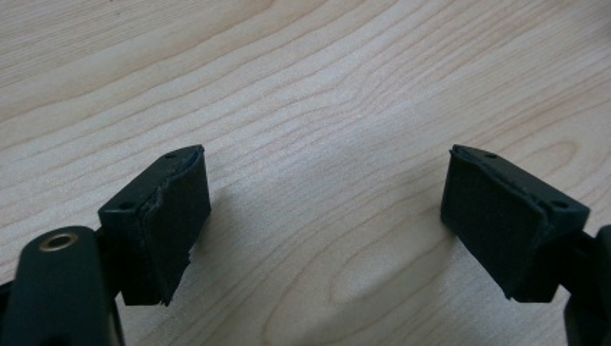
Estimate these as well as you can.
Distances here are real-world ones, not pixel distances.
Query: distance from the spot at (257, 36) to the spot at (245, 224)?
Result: As the crow flies, the spot at (257, 36) to the spot at (245, 224) is 8.2 cm.
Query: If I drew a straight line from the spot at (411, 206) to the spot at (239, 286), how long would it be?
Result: As the crow flies, the spot at (411, 206) to the spot at (239, 286) is 5.9 cm.
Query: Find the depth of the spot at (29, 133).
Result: Relative to the camera, the spot at (29, 133) sits at a depth of 11.1 cm.
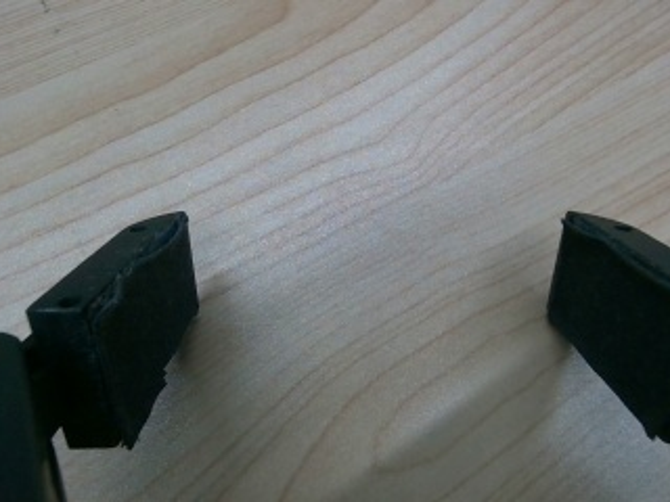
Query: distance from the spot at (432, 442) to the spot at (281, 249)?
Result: As the crow flies, the spot at (432, 442) to the spot at (281, 249) is 5.2 cm.
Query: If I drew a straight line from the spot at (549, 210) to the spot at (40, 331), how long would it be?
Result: As the crow flies, the spot at (549, 210) to the spot at (40, 331) is 10.7 cm.
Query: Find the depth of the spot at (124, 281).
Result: Relative to the camera, the spot at (124, 281) sits at a depth of 6.9 cm.
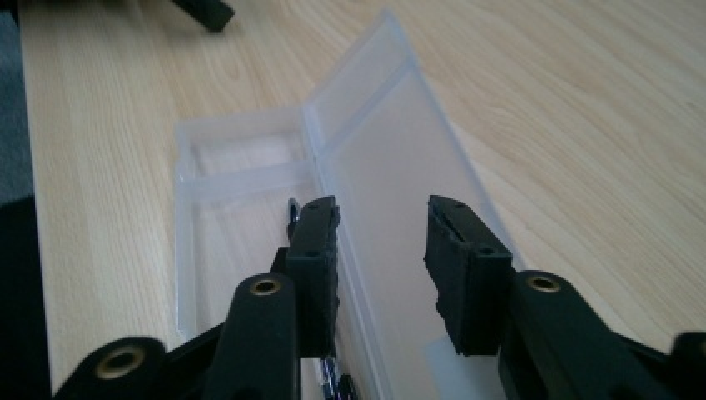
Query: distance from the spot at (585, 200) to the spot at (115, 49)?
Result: As the crow flies, the spot at (585, 200) to the spot at (115, 49) is 33.0 cm.
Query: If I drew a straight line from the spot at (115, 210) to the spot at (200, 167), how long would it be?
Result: As the crow flies, the spot at (115, 210) to the spot at (200, 167) is 4.8 cm.
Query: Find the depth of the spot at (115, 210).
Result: Relative to the camera, the spot at (115, 210) sits at a depth of 19.0 cm.
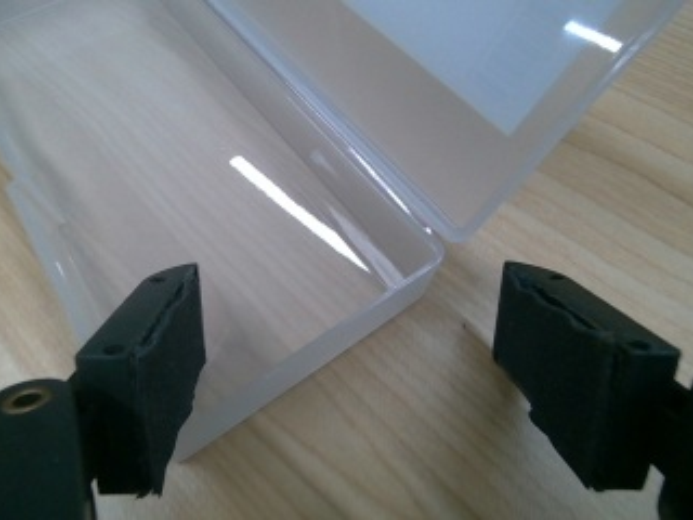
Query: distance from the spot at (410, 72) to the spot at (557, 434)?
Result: As the crow flies, the spot at (410, 72) to the spot at (557, 434) is 10.9 cm.
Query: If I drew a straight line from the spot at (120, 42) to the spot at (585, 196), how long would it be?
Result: As the crow flies, the spot at (120, 42) to the spot at (585, 196) is 15.5 cm.
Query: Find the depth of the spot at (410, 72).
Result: Relative to the camera, the spot at (410, 72) sits at a depth of 14.4 cm.
